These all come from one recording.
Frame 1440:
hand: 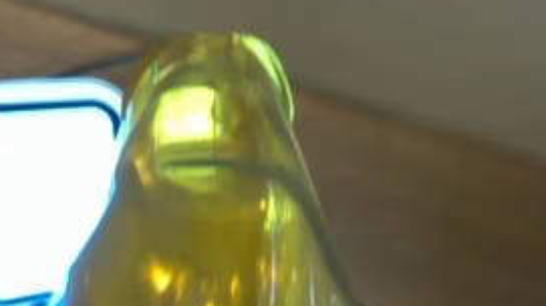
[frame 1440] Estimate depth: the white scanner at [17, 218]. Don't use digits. Twenty-seven centimetres
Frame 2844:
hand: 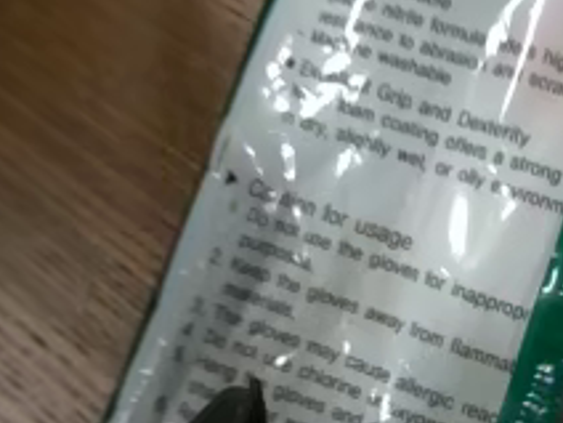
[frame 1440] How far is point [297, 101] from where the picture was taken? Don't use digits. Forty-six centimetres
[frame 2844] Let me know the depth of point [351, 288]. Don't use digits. Thirteen centimetres
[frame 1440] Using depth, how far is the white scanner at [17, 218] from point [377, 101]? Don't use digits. Thirty centimetres
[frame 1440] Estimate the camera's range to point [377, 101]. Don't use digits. Forty-nine centimetres
